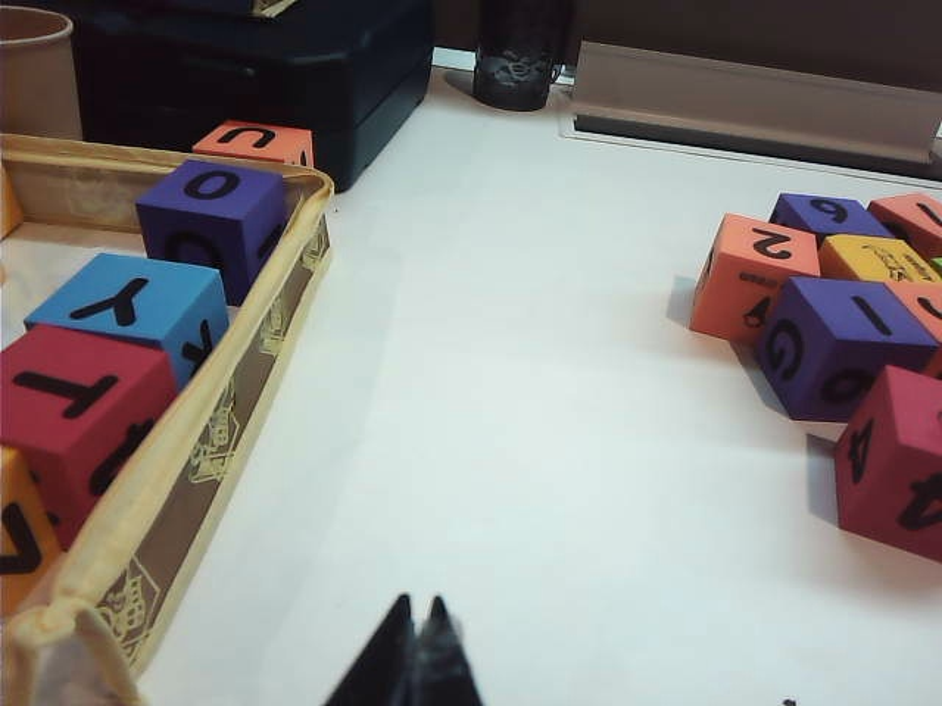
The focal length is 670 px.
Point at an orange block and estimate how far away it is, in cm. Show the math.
Location: (754, 258)
Opposite edges: (742, 341), (771, 226)
Size in pixels = √((771 - 742)² + (341 - 226)²) = 119 px
Real size ≈ 6.6 cm
Distance from the camera = focal length × real size / size in pixels = 670 × 6.6 / 119 = 37.2 cm
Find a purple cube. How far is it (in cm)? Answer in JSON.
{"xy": [832, 334], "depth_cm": 29.9}
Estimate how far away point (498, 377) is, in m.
0.32
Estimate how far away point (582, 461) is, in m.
0.29
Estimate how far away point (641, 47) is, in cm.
67.3
